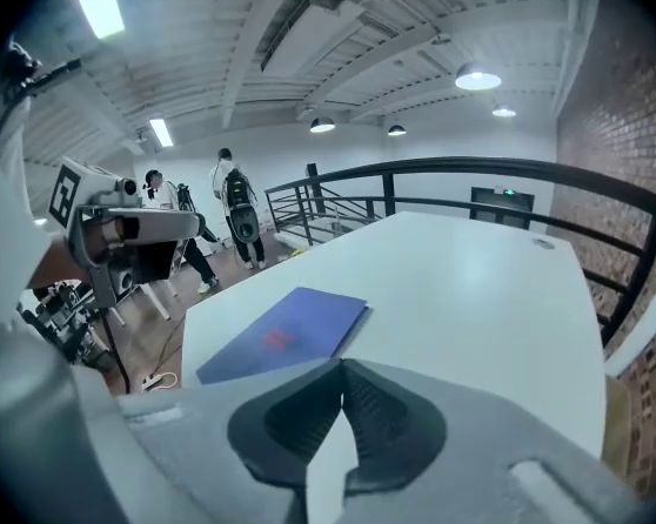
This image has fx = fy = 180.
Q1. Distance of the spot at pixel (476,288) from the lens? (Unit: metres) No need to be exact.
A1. About 0.2m.

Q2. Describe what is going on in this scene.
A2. A gripper is held over a white table with a flat blue item lying on it, and another gripper-like device is visible at the left. Two people with gear on their backs stand in the background of a room with white walls, a brick wall on the right and a white ceiling. A dark railing runs behind the table.

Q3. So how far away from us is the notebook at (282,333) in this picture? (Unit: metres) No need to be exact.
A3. About 0.2m.

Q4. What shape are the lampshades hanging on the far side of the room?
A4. They are rounded and dome-shaped.

